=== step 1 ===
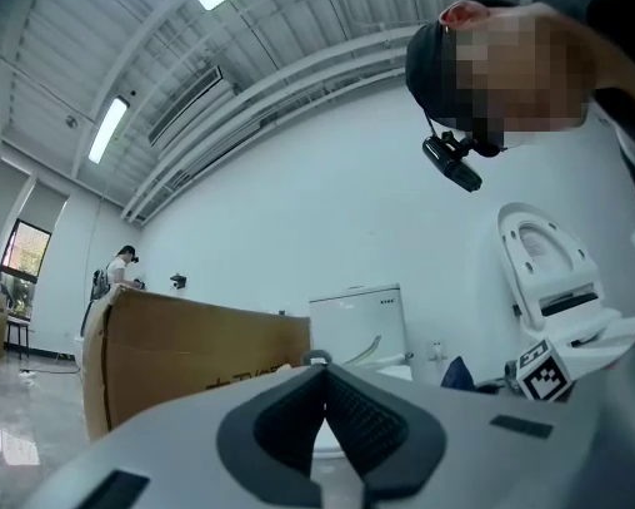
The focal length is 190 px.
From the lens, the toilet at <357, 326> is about 24.3 inches away.
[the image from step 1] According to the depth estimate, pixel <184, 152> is 72.9 inches from the camera.
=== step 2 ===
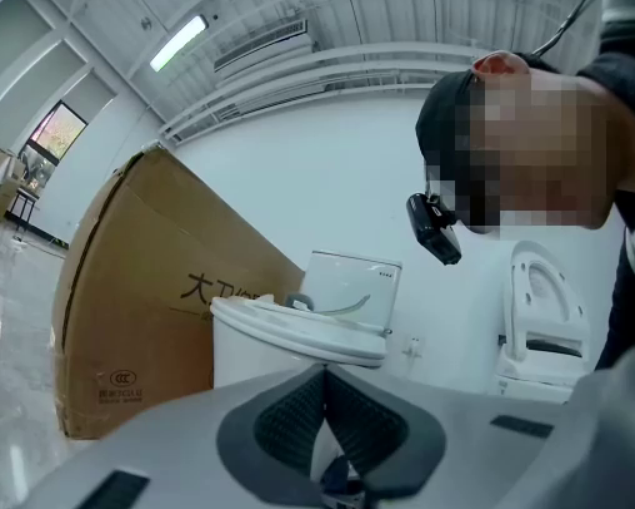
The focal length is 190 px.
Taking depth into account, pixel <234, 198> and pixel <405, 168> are 49.9 inches apart.
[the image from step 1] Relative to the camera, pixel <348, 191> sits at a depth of 43.7 inches.
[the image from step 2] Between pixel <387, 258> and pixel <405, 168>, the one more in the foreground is pixel <387, 258>.
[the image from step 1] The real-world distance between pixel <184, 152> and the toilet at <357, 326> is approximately 101.3 inches.
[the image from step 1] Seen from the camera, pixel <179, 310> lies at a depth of 13.8 inches.
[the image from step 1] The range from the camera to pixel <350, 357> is 23.1 inches.
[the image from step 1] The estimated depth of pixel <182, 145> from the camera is 66.4 inches.
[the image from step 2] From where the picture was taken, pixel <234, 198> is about 56.8 inches away.
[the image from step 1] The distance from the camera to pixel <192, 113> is 59.5 inches.
